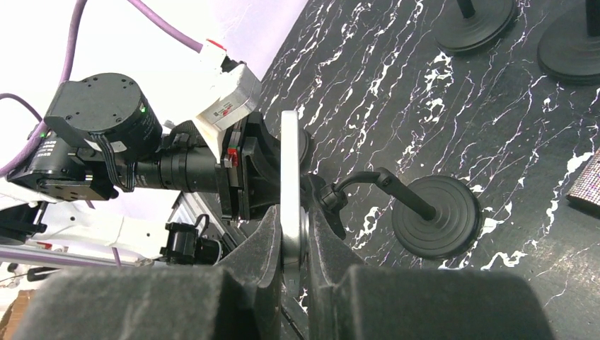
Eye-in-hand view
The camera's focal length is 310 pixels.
Need to know how much deeper the surface at <180, 260> is than the surface at <430, 104>. Answer: about 12.9 cm
What's the depth of the surface at <50, 108> in this frame? Answer: about 22.5 cm
Measure the surface at <320, 166> to the surface at <430, 104>, straight line. Answer: about 21.8 cm
The surface at <49, 260> from the surface at <233, 32>, distance? Answer: about 69.2 cm
Along the viewing direction, how far away is the surface at <233, 32>? Answer: about 83.2 cm
What's the depth to the surface at <320, 166>? Answer: about 58.4 cm
What's the range from the camera to the surface at <49, 260>? Answer: about 63.6 cm
